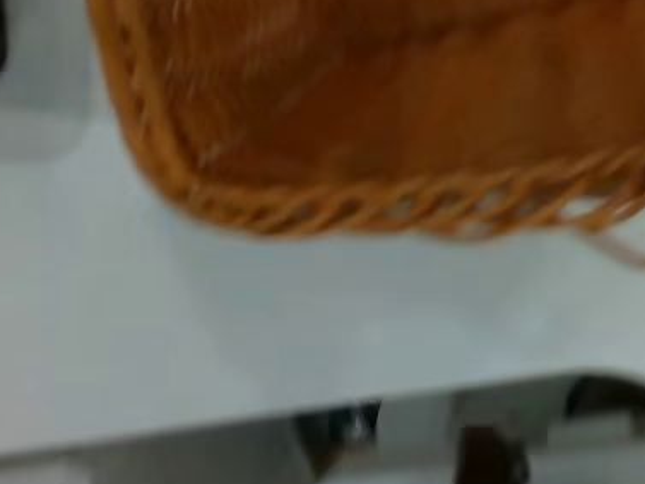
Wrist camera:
(1) what is distance between pixel <260, 312> and the brown basket at <435, 2>
(in inches) A rough figure will do. Reply in plain English.
Solution: Straight-line distance, pixel <260, 312> to the brown basket at <435, 2>: 6 inches.
(2) Between pixel <89, 431> and pixel <221, 35>, which is at greater depth? Reply in plain English.
Solution: Given pixel <89, 431> and pixel <221, 35>, the farther one from the lens is pixel <89, 431>.
(3) Could you tell me how far apart pixel <221, 35> and pixel <2, 182> really are, in inches? A rough figure will do. Reply in plain English.
Solution: The distance from pixel <221, 35> to pixel <2, 182> is 7 inches.
(4) Where along the depth axis is pixel <2, 182>, counting from the camera, in inches? A rough figure will do. Reply in plain English.
Solution: The distance from the camera to pixel <2, 182> comes out to 17 inches.
(5) Tell me the distance between pixel <89, 431> and pixel <108, 274>. (in inches) A rough figure will do. Reply in plain English.
Solution: A straight line from pixel <89, 431> to pixel <108, 274> would be 3 inches long.
(6) How far away from the viewer does the brown basket at <435, 2> sit, in inches? A rough figure will do. Reply in plain English.
Solution: The z-distance from the camera to the brown basket at <435, 2> is 13 inches.
(7) Find the real distance, not the image one, between pixel <435, 361> and pixel <77, 31>. (in inches) A rough figure will do. Reply in plain English.
Solution: Between pixel <435, 361> and pixel <77, 31>, the distance is 7 inches.
(8) I'd like the distance from the camera to pixel <260, 312>. (in inches) A rough figure will do. Reply in plain English.
Solution: The distance from the camera to pixel <260, 312> is 16 inches.
